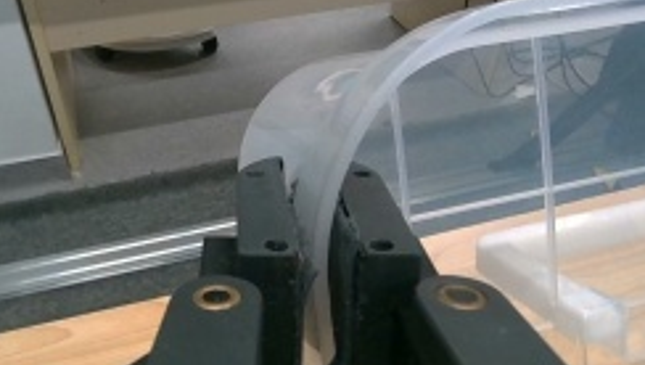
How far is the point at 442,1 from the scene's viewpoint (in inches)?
68.06

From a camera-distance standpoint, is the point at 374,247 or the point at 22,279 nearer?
the point at 374,247

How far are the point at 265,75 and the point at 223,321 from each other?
171.7cm

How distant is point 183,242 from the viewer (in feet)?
3.914

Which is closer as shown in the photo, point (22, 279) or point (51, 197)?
point (22, 279)

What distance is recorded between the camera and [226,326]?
0.225 ft

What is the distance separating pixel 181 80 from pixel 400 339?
1.701m

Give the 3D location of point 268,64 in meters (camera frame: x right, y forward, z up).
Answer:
(-0.173, 1.790, 0.369)

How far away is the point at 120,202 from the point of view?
1287 mm

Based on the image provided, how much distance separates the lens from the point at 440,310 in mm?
78

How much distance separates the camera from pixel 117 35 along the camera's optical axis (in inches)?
47.64

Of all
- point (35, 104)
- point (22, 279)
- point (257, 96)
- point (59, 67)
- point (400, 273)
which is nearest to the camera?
point (400, 273)

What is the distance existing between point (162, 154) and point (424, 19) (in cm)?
95.5

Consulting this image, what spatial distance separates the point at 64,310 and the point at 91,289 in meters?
0.066

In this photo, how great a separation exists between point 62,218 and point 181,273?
33.1cm

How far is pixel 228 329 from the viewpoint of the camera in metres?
0.068

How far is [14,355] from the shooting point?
32.2cm

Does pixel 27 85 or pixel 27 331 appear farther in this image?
pixel 27 85

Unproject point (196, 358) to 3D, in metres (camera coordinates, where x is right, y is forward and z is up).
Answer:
(-0.014, 0.063, -0.020)

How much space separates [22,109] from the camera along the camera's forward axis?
3.920 feet

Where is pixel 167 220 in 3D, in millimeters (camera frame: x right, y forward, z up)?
(-347, 1255, -86)

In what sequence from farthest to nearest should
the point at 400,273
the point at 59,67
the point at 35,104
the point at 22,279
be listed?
1. the point at 59,67
2. the point at 35,104
3. the point at 22,279
4. the point at 400,273

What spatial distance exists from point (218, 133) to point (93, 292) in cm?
57.2
